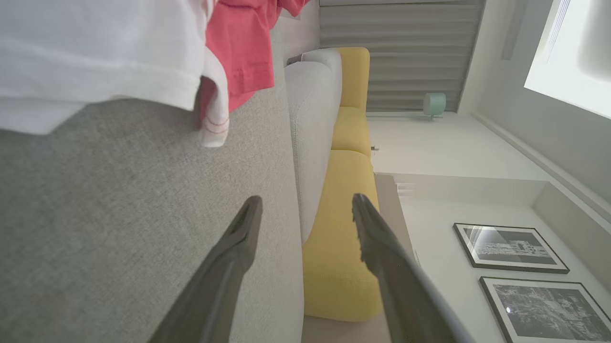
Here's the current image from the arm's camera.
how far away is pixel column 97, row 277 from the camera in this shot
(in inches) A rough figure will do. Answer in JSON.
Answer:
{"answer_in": 4}
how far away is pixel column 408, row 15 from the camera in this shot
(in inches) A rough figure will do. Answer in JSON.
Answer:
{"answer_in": 119}
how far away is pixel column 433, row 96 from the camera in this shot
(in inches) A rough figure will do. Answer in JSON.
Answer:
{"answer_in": 119}
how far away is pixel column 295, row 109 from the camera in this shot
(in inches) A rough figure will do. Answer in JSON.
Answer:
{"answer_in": 27}
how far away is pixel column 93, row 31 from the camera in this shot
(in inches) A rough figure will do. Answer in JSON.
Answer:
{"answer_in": 3}
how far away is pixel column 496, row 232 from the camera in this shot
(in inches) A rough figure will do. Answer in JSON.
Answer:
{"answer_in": 70}
